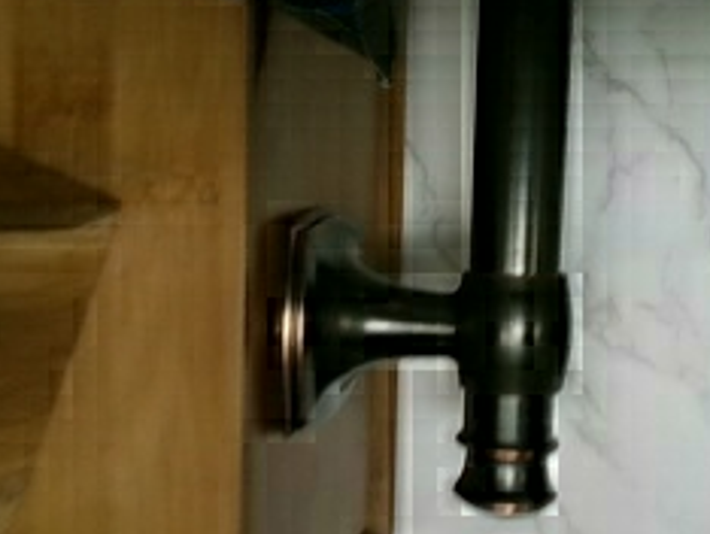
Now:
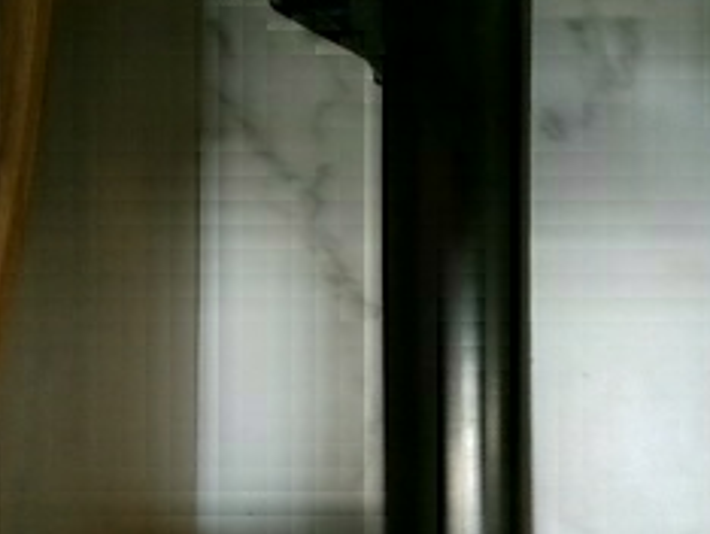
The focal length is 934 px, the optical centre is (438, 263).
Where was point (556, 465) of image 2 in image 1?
out of view
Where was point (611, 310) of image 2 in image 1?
out of view
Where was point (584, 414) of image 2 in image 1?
out of view
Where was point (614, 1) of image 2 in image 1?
out of view
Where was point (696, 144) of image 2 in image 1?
out of view
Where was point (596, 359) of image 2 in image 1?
out of view
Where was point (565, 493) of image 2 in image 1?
out of view
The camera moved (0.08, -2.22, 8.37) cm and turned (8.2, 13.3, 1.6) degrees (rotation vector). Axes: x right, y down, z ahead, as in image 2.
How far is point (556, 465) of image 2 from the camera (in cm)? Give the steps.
Match in image 1: out of view, so can't triangulate
Depth ≈ 20.5 cm
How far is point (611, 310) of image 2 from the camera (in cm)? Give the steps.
Match in image 1: out of view, so can't triangulate
Depth ≈ 20.7 cm
